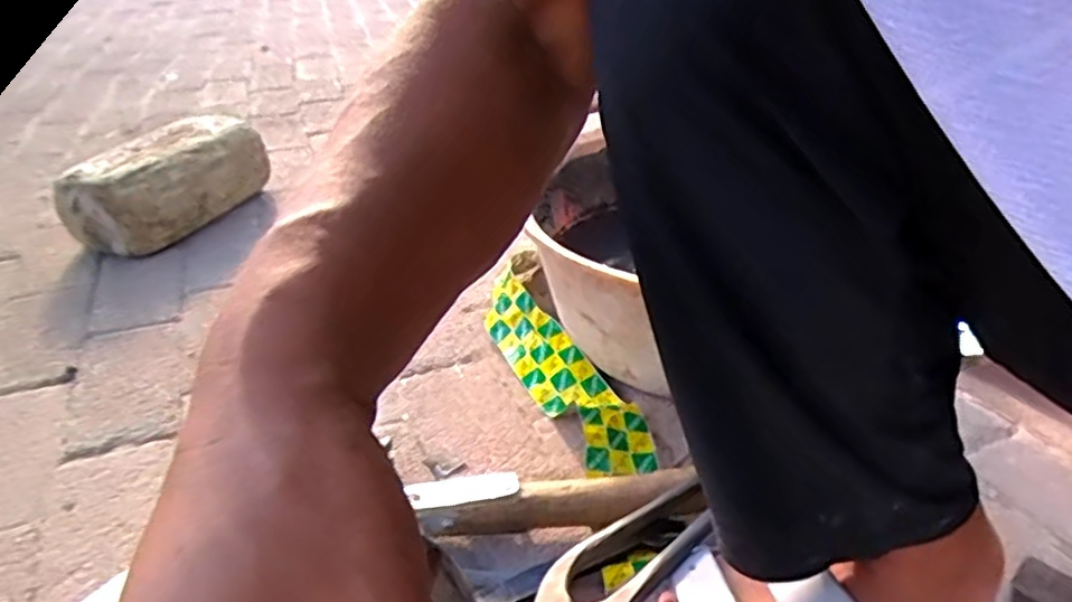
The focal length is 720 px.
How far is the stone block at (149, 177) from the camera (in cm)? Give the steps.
Opposite edges: (67, 229), (263, 139)
True size ≈ 31.0 cm
Size in pixels = sqrt((263 - 67)^2 + (229 - 139)^2) = 216 px
Distance from the camera = focal length * true size / size in pixels = 720 * 31.0 / 216 = 103.3 cm
